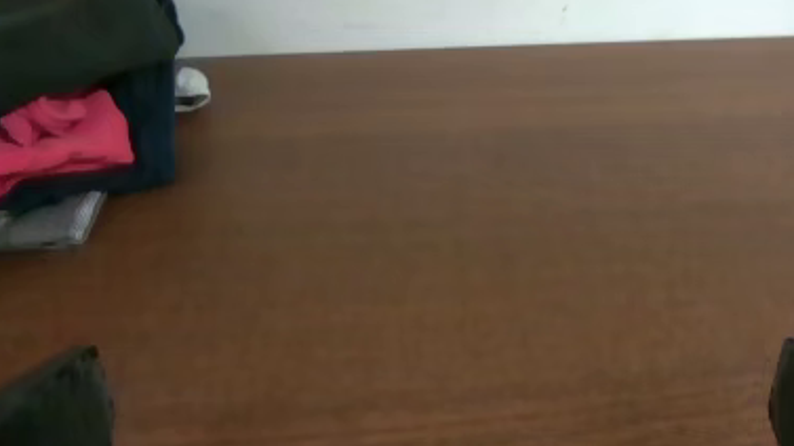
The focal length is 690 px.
(1) Pushing the black fabric at (137, 89) from its right side in the image, would it travel toward the edge or the middle of the photo? Answer in JSON.
Solution: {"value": "the edge"}
(2) In photo terms, if a rope tied to the black fabric at (137, 89) is pulled rightwards, does the black fabric at (137, 89) move toward the centre or away from the centre? Answer in JSON.
Solution: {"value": "toward the centre"}
